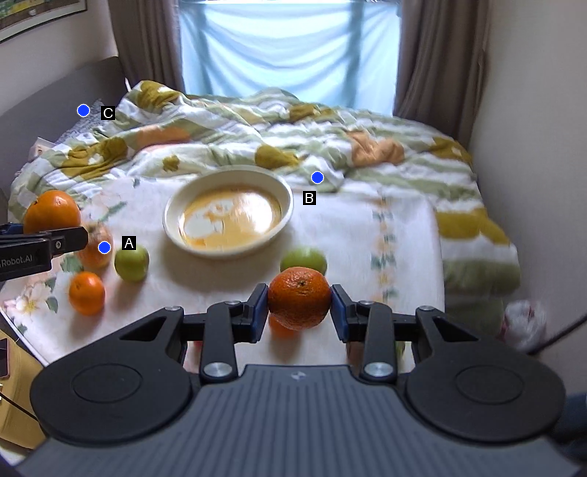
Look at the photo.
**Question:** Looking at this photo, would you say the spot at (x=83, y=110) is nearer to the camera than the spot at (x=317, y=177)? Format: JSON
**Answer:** {"estimate": false}

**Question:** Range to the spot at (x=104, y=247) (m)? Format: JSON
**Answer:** {"estimate_m": 0.317}

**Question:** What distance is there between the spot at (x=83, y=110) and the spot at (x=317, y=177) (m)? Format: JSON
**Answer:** {"estimate_m": 1.388}

